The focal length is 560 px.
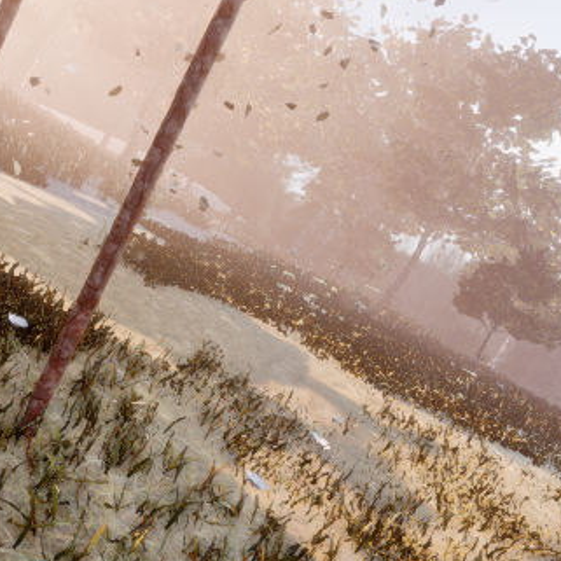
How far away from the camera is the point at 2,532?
327 centimetres

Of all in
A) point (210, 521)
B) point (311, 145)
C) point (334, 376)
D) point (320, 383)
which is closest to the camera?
point (210, 521)

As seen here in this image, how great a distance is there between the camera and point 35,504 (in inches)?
143

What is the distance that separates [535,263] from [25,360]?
41.6 meters

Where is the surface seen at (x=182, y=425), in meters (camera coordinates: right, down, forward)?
(-1.16, 1.66, 6.40)

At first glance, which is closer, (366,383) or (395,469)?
(395,469)

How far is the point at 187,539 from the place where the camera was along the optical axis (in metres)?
4.30

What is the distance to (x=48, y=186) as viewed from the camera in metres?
20.5

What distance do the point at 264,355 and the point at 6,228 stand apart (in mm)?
6164

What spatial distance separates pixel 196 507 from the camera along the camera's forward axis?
4817mm

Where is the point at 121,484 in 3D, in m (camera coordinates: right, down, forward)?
(-1.30, 1.65, 4.44)

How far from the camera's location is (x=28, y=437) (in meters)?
3.82

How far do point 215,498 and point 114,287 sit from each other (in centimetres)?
663

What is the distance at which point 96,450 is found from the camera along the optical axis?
15.3 ft

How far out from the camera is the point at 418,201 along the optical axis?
51.7 meters

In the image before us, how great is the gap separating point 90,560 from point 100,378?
2.49 meters

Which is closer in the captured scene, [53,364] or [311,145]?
[53,364]

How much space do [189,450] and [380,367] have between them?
10.7m

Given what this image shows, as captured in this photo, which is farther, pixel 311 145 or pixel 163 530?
pixel 311 145

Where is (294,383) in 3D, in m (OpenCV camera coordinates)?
(0.20, 2.16, 12.10)

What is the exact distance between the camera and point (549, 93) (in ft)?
164

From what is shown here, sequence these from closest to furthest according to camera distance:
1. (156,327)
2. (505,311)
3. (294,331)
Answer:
(156,327) → (294,331) → (505,311)

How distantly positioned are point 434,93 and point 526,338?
82.4 ft
